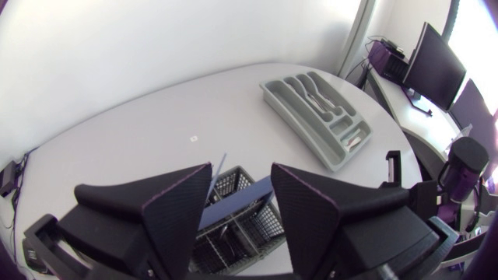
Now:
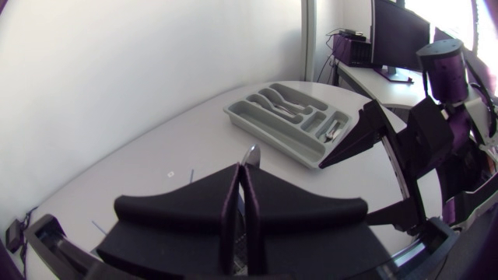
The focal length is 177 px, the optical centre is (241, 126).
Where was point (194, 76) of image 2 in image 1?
[234, 40]
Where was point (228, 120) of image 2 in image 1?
[260, 96]
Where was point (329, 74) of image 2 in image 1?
[359, 74]
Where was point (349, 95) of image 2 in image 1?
[373, 104]
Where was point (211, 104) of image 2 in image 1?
[244, 72]
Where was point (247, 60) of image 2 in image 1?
[290, 37]
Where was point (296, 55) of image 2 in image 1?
[334, 46]
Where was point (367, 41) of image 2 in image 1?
[405, 61]
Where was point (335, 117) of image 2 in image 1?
[359, 126]
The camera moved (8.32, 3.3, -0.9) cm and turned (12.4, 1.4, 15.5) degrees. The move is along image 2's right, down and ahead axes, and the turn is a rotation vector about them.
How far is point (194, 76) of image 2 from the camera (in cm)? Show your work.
Match in image 1: (234, 40)
Lens distortion: too large to triangulate
Estimated depth ≈ 69.3 cm
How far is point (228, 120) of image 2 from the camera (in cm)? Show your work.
Match in image 1: (260, 96)
Lens distortion: small
With the camera's turn undone = (260, 96) rotated by (-12.4, -1.4, -15.5) degrees = (252, 131)
Shift in x = 252 - 228 = 24 px
Pixels from centre = 252 - 241 = 11 px
Depth = (focal length * move right - pixels from centre * move ahead) / shift = (177 * 8.32 - 11 * (-0.9)) / 24 = (1472.64 - (-9.9)) / 24 = 1482.54 / 24 = 61.8 cm
